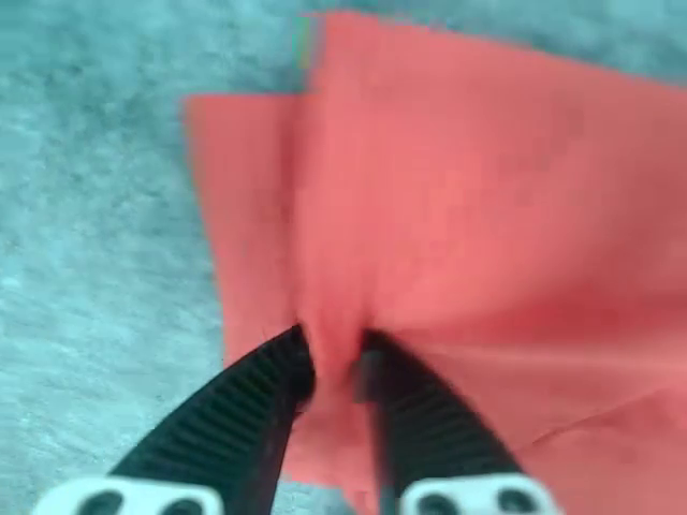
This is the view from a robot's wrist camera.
Of the spot at pixel x=191, y=113 and the spot at pixel x=171, y=273, the one in front from the camera's view is the spot at pixel x=191, y=113.
Judging by eye, the spot at pixel x=44, y=131 is 3.9 in from the camera.
The distance between the lens and the spot at pixel x=253, y=126 is 3.7 in.
Along the camera's viewing axis, the spot at pixel x=221, y=223 is 4.2 in out.
Measured from the camera, the spot at pixel x=139, y=303 is 4.8 in away.
